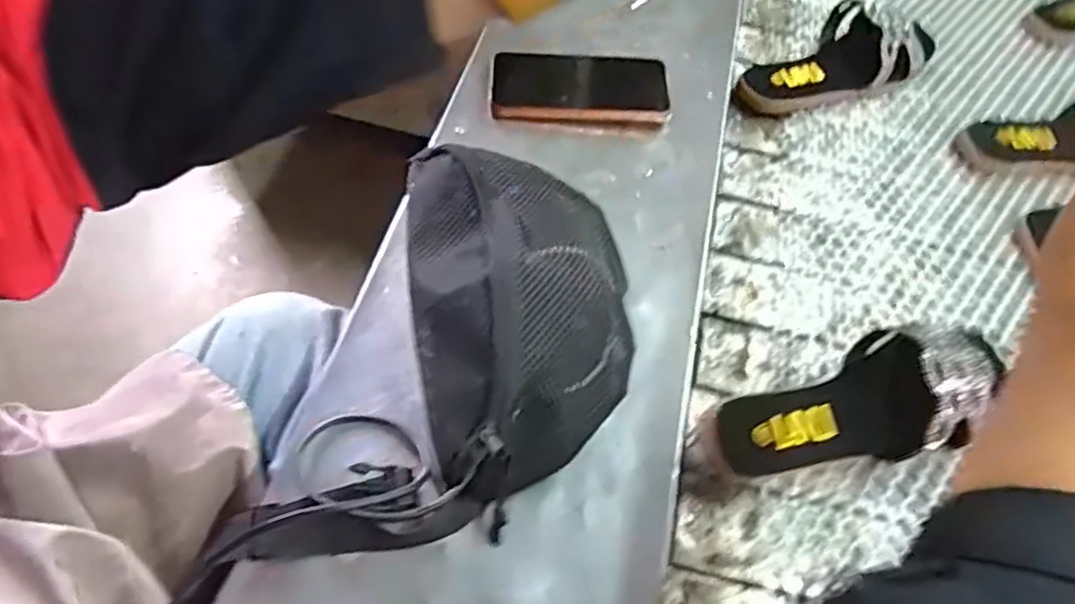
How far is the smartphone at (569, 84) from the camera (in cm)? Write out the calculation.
Edges: (490, 88), (669, 95)
Actual size parallel to the image plane ≈ 16.5 cm
Apparent size = √((669 − 490)² + (95 − 88)²) = 179 px
Focal length ≈ 700 px
Depth = focal length × actual size / apparent size = 700 × 16.5 / 179 = 64.5 cm
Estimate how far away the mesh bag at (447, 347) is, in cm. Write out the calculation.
Edges: (509, 157), (297, 558)
Actual size parallel to the image plane ≈ 29.6 cm
Apparent size = √((509 − 297)² + (558 − 157)²) = 454 px
Depth = focal length × actual size / apparent size = 700 × 29.6 / 454 = 45.6 cm
